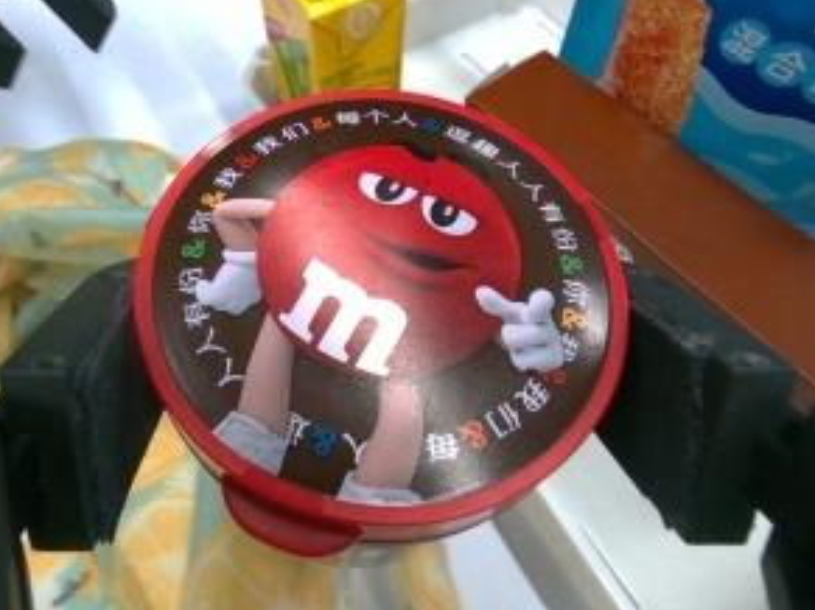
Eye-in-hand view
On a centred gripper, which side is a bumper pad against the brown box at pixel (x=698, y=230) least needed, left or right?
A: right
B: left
B

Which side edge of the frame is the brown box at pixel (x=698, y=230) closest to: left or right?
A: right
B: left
A

